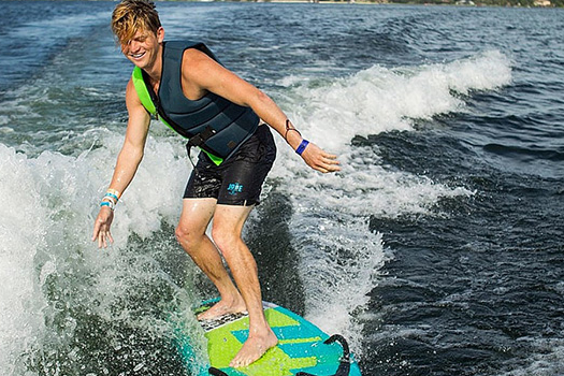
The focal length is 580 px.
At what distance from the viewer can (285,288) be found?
5.40 meters

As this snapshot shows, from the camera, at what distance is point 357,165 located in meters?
9.09

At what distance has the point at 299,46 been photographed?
70.3ft

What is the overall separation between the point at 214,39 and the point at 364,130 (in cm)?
1282

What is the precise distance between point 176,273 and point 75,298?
110 centimetres

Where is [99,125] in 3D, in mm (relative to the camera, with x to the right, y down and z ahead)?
(-3239, -1117, 10357)

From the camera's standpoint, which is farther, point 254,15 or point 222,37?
point 254,15

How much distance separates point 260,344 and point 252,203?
982mm

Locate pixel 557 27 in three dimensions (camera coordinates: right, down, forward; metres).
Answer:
(23.68, -13.83, 49.45)

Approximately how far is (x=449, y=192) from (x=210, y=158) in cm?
468

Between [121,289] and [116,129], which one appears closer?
[121,289]

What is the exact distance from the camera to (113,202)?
4014mm

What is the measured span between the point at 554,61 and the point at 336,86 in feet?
51.5

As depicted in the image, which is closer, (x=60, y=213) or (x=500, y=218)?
(x=60, y=213)

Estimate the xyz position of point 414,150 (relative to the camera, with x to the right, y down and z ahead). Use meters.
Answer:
(2.31, -0.65, 10.12)

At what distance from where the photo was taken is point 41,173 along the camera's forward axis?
5606 millimetres

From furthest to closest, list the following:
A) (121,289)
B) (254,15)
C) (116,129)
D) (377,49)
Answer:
(254,15) > (377,49) > (116,129) > (121,289)

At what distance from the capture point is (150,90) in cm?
385

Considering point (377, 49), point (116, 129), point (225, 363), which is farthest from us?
point (377, 49)

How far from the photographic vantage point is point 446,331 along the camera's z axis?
462 cm

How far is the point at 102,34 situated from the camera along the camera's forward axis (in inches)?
953

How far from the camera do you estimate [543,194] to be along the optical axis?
8.05 m

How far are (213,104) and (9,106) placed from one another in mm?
9423
